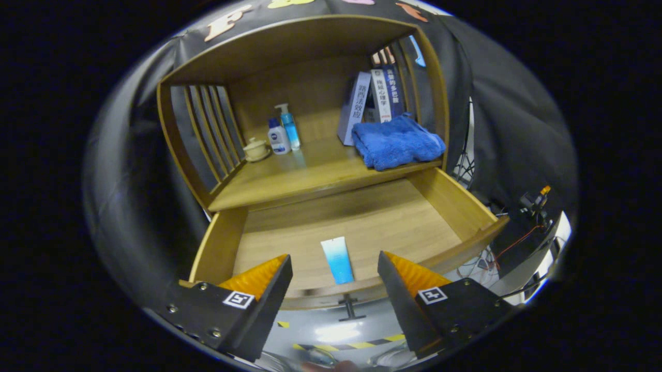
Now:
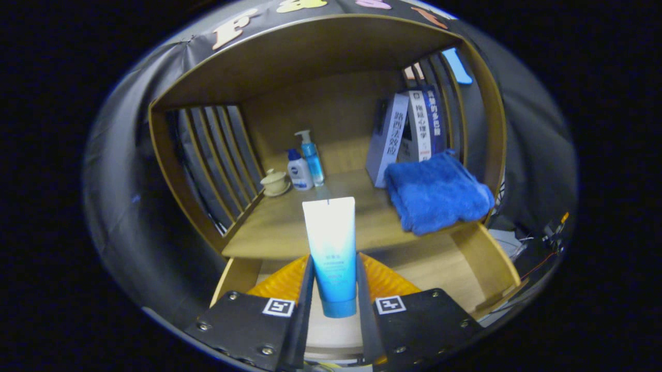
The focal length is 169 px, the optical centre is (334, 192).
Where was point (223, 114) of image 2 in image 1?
[213, 92]
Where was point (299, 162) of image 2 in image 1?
[278, 129]
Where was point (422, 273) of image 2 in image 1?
[392, 216]
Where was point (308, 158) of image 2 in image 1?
[286, 126]
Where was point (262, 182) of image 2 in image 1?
[245, 148]
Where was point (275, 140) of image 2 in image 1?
[256, 114]
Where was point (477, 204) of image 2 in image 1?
[427, 145]
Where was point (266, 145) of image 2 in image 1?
[248, 119]
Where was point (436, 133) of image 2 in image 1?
[395, 101]
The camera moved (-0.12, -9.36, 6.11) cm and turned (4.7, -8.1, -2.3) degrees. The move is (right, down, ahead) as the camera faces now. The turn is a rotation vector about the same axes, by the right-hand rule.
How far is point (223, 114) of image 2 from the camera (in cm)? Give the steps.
Match in image 1: (213, 92)
Lens distortion: too large to triangulate
Depth by eye ≈ 35.2 cm
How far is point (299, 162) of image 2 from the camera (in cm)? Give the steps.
Match in image 1: (278, 129)
Lens distortion: too large to triangulate
Depth by eye ≈ 44.5 cm
